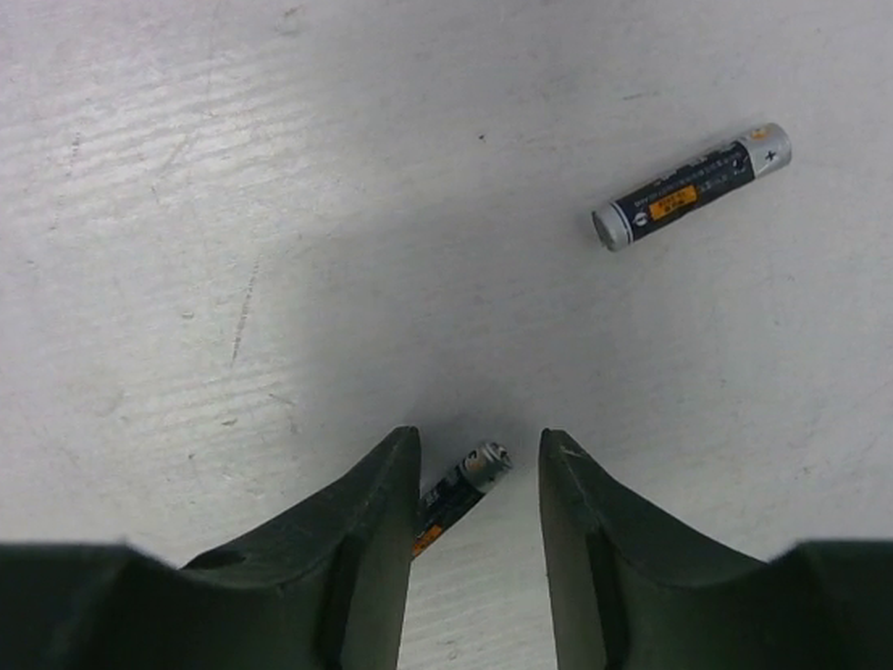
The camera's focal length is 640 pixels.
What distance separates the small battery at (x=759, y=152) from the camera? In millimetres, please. approximately 130 millimetres
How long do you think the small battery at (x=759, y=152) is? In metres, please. approximately 0.043 metres
